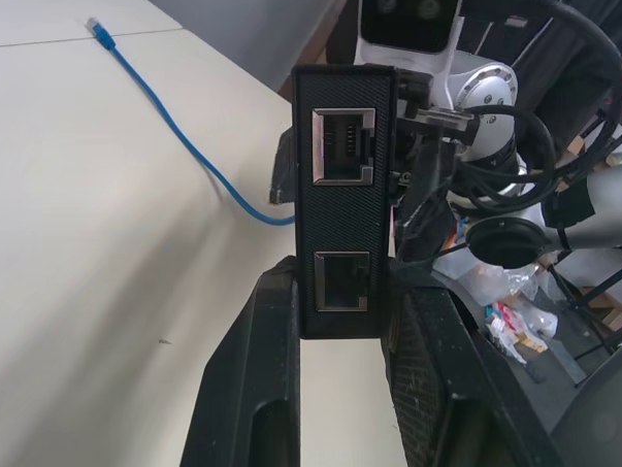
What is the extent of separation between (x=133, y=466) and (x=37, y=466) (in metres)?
0.038

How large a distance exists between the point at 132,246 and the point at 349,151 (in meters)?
0.225

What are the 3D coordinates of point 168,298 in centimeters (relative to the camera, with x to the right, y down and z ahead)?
(-9.1, 4.1, 25.7)

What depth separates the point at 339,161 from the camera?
0.085 m

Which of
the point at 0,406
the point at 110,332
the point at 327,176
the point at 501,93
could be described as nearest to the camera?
the point at 327,176

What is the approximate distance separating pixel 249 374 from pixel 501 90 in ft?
1.011

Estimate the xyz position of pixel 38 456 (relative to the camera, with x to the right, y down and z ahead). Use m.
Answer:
(-0.110, 0.090, 0.159)

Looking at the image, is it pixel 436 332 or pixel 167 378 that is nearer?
pixel 436 332

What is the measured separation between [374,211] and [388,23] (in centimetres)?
12.2

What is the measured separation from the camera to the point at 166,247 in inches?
11.34

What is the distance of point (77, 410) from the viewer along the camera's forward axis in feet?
0.592

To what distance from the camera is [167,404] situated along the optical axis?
209 mm

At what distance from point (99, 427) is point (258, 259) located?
0.182 m

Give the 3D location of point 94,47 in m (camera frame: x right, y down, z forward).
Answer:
(-0.229, -0.196, 0.424)

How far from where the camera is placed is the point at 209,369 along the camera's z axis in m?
0.065

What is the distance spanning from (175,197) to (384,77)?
280mm

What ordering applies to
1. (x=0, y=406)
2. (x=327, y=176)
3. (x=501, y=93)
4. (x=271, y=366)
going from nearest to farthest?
(x=271, y=366) → (x=327, y=176) → (x=0, y=406) → (x=501, y=93)

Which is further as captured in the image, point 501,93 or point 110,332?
point 501,93

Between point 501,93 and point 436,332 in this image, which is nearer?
point 436,332

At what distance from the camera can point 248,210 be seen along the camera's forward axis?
38.3cm

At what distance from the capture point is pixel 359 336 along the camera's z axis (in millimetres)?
95

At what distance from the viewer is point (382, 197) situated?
0.292 feet

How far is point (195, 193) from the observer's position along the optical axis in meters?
0.355
